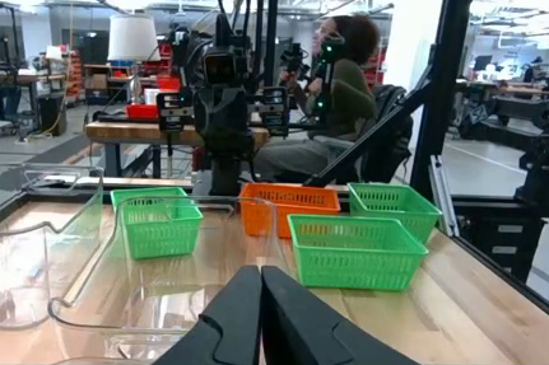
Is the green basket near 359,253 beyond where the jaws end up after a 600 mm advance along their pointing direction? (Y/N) N
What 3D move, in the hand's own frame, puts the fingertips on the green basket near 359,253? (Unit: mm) 143 mm to the right, 153 mm down and 344 mm forward
